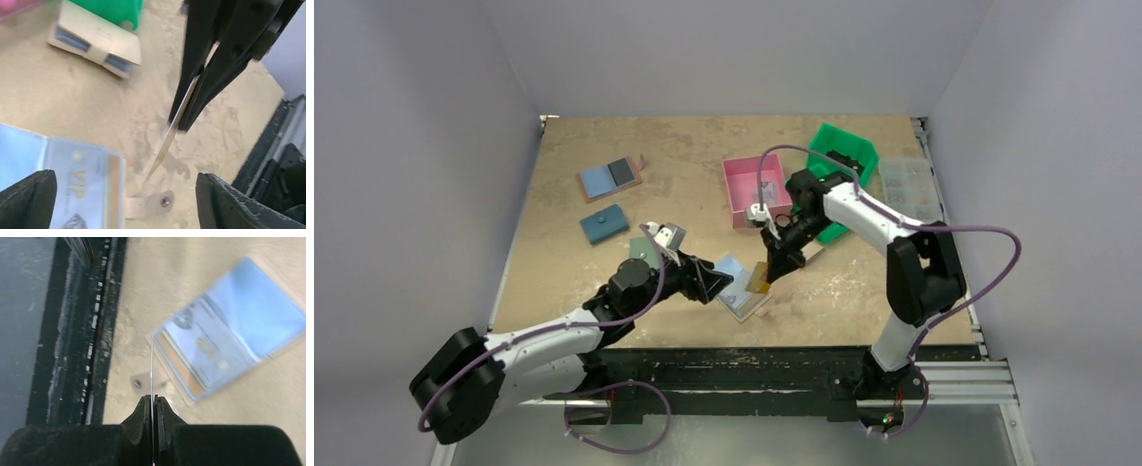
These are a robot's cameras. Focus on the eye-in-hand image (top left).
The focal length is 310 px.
Q: lateral offset of the tan folded wallet at (95, 40) from the end effector's fingertips.
A. right: 4.3 cm
B. left: 4.3 cm
B
quick check: the card holder at (13, 168) left or right of the tool tip
A. left
B. right
A
how far till the fingertips are even with the card holder at (13, 168)
A. 6.1 cm
B. 10.8 cm
A
